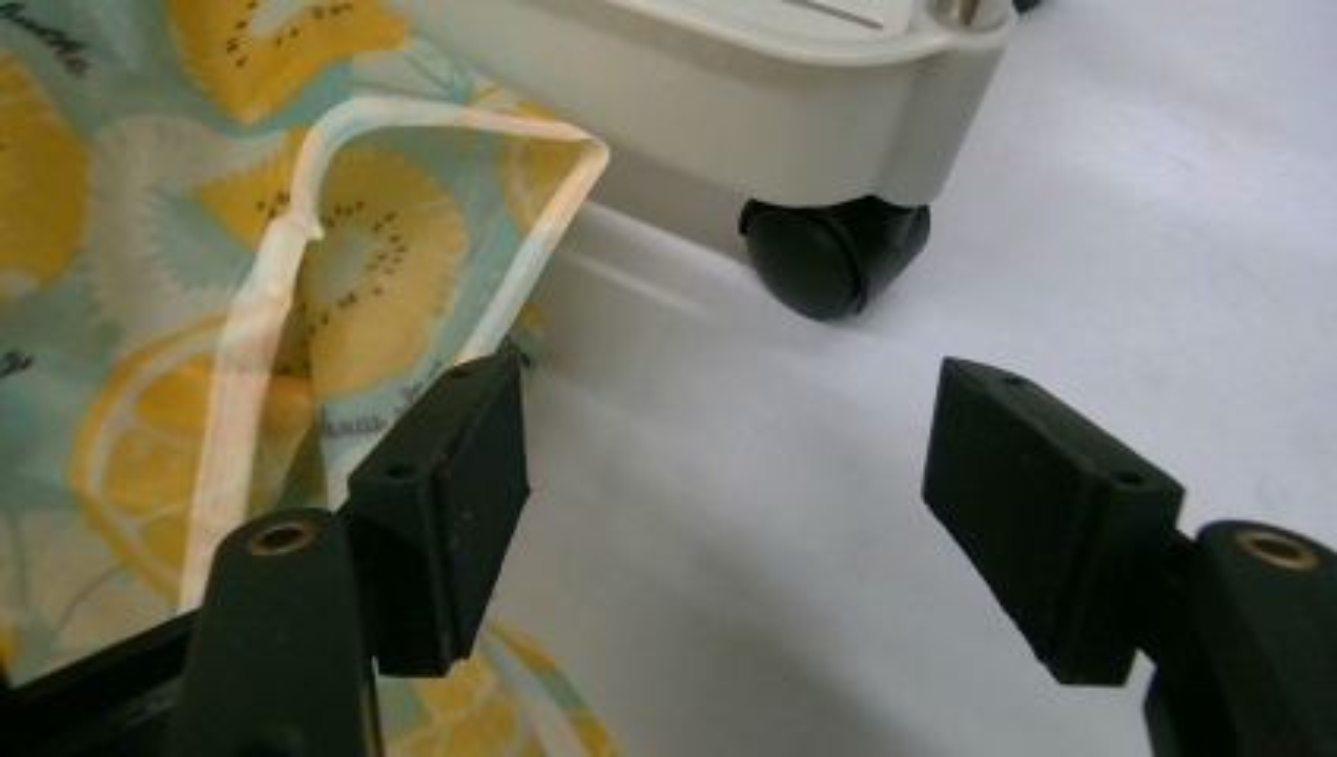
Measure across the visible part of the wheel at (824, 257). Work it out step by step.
True span ≈ 3.6 cm
Edges: (753, 262), (914, 253)
Span in the image = √((914 - 753)² + (262 - 253)²) = 161 px
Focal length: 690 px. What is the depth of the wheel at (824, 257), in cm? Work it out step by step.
Depth = focal length × true span / span in the image = 690 × 3.6 / 161 = 15.4 cm
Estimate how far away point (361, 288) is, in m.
0.123
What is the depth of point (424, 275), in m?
0.125
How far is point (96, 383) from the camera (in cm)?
10.5
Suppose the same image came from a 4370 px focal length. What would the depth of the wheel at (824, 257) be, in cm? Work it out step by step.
Depth = focal length × true span / span in the image = 4370 × 3.6 / 161 = 97.7 cm
